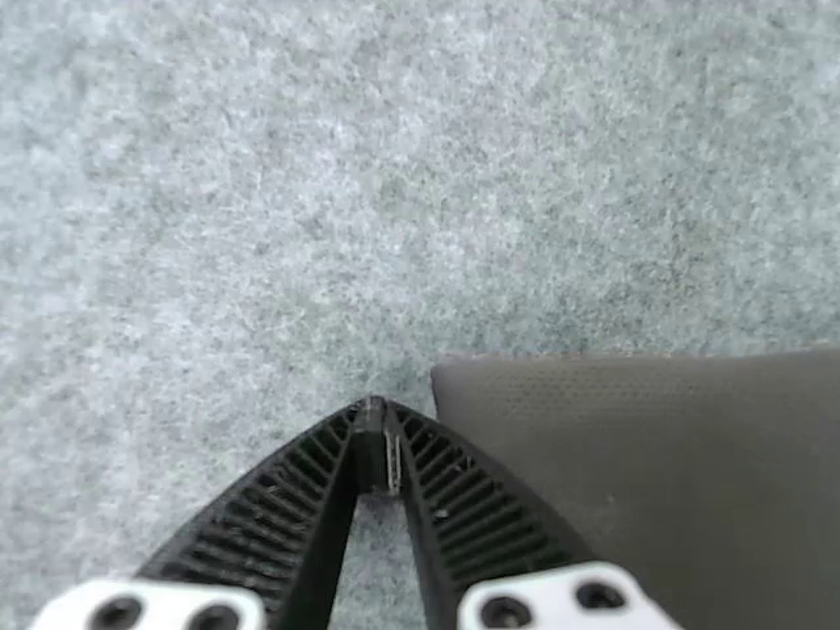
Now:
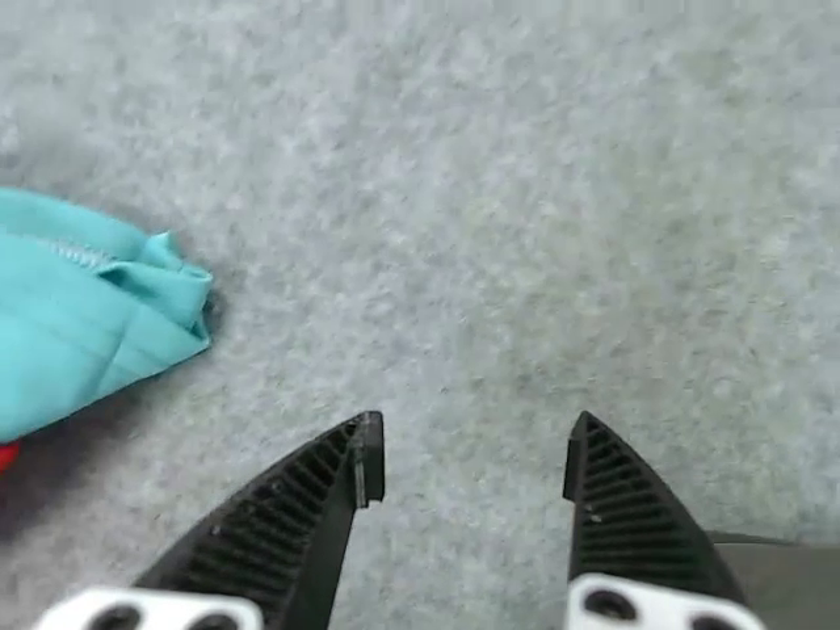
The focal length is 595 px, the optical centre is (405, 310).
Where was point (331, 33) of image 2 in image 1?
out of view
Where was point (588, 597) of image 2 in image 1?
on the gripper
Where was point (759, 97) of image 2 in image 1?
out of view
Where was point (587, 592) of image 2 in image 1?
on the gripper
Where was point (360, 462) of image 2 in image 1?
on the gripper
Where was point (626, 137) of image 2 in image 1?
out of view
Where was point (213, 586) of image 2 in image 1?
on the gripper
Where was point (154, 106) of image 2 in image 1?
out of view
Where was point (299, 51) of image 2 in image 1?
out of view
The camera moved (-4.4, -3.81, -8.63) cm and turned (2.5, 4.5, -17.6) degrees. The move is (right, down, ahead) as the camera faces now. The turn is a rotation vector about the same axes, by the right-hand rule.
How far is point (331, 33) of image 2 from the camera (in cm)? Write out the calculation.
Match in image 1: out of view, so can't triangulate
Estimated depth ≈ 19.8 cm
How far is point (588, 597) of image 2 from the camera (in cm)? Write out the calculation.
Match in image 1: it moves with the camera, so can't triangulate
Estimated depth ≈ 7.3 cm
